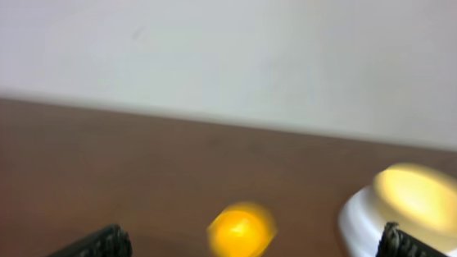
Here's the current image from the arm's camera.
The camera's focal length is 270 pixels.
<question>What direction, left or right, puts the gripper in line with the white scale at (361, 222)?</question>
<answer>Right.</answer>
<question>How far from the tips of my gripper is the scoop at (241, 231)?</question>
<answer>22.6 centimeters.</answer>
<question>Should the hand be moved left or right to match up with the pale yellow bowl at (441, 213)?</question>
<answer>Right.</answer>
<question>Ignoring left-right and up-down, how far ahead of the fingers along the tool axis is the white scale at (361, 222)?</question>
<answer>18.2 centimeters.</answer>
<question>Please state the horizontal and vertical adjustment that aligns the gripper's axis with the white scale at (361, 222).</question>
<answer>12.9 centimeters to the right / 15.2 centimeters down.</answer>
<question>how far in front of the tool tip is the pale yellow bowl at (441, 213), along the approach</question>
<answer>19.5 centimeters.</answer>
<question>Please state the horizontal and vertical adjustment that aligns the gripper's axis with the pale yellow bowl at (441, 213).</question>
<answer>23.5 centimeters to the right / 15.0 centimeters down.</answer>
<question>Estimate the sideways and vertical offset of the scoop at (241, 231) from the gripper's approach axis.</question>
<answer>1.8 centimeters to the left / 15.2 centimeters down.</answer>
